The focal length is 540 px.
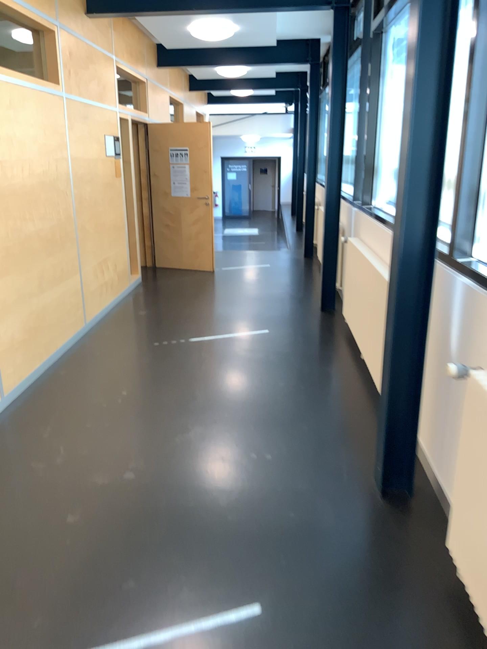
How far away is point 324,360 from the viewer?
439 centimetres

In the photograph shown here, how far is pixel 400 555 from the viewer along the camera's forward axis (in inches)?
87.7

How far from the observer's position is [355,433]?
3213 millimetres

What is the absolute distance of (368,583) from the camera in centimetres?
208

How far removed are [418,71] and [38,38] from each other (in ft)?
10.8

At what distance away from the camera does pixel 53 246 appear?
14.0ft

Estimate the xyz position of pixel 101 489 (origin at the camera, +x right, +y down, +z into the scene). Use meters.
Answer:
(-0.70, 0.85, 2.69)

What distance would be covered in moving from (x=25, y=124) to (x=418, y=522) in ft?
11.4

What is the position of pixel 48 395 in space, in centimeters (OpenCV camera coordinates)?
(-134, 54, 374)

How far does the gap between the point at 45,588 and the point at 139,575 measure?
0.35m

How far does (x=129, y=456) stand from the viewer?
2984 millimetres

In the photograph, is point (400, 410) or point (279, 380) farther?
point (279, 380)

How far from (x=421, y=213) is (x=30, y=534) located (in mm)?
2166

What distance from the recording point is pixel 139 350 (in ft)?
15.1

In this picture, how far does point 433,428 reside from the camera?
100 inches

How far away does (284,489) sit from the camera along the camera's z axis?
269 cm

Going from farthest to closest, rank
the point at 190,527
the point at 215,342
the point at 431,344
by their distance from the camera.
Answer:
the point at 215,342, the point at 431,344, the point at 190,527

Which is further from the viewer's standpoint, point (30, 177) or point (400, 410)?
point (30, 177)

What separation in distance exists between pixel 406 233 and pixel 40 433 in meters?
2.36

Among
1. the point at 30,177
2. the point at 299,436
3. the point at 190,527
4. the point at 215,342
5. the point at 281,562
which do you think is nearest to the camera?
the point at 281,562

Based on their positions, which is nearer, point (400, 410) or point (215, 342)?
point (400, 410)

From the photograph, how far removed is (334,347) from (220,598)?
2.89 metres

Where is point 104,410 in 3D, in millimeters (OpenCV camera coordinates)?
(-900, 607, 3521)
